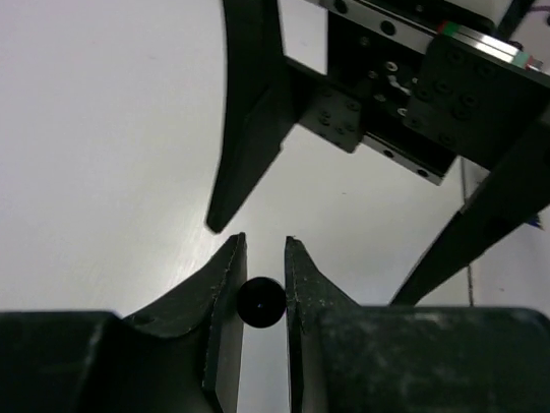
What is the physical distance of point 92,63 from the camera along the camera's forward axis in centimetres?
50.8

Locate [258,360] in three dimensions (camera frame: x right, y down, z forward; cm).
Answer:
(-1.6, 14.9, 38.9)

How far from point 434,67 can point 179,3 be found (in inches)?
22.93

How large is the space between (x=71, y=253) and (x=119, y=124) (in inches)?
6.56

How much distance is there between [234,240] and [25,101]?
1.433ft

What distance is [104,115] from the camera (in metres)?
0.475

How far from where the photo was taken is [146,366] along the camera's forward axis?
49 mm

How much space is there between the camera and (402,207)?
20.86 inches

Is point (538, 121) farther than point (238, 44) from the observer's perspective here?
No

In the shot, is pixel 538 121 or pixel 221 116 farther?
pixel 221 116

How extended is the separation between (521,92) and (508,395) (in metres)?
0.120

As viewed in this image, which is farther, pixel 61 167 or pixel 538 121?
pixel 61 167

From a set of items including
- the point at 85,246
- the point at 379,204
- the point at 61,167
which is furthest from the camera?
the point at 379,204

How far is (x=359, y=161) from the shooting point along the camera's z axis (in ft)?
1.803

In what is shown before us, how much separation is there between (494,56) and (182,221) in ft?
1.195

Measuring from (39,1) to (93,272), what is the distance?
0.399 metres

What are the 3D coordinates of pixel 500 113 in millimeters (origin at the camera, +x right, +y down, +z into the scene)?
(77, -32, 132)

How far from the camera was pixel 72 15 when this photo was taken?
1.767 feet

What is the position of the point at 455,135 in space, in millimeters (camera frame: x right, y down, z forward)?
(71, -28, 153)

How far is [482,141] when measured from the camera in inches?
5.80

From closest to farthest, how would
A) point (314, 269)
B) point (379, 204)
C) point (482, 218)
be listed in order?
point (314, 269) < point (482, 218) < point (379, 204)

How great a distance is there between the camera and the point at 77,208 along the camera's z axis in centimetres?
41.3

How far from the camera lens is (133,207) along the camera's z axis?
0.430 meters
